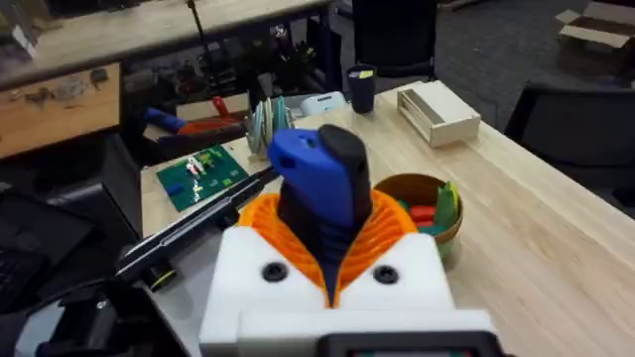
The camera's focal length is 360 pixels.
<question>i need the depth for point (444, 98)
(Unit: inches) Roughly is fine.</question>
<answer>approx. 33 inches</answer>
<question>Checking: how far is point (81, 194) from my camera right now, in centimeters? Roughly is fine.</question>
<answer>approx. 122 centimeters</answer>
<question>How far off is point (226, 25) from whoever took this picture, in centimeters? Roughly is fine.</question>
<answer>approx. 209 centimeters</answer>
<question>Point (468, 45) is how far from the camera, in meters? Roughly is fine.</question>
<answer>approx. 3.30 meters</answer>
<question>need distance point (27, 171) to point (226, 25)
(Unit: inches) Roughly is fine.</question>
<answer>approx. 50 inches</answer>
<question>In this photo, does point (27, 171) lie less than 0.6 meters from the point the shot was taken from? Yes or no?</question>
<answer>no</answer>
